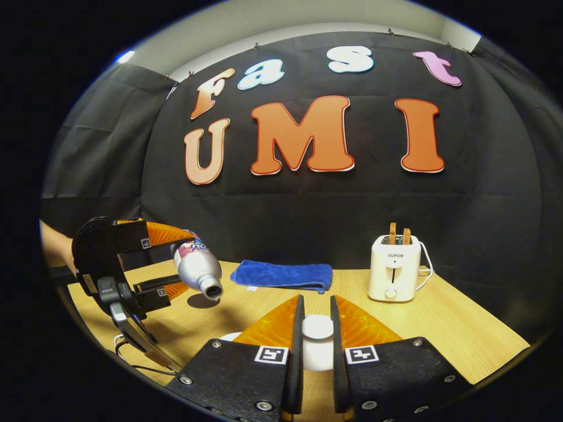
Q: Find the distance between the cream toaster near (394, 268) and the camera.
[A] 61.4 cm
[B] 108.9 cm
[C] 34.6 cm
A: C
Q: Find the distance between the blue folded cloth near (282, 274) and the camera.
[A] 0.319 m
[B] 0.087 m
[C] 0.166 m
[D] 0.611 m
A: D
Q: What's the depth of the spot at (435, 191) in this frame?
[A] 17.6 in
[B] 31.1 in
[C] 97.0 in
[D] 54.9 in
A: A
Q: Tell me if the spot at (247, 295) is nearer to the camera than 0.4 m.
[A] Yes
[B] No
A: B
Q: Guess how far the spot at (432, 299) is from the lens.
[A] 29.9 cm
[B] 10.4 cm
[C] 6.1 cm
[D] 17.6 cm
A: A
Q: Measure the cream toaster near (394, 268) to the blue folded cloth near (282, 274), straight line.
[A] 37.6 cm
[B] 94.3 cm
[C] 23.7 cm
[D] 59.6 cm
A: A
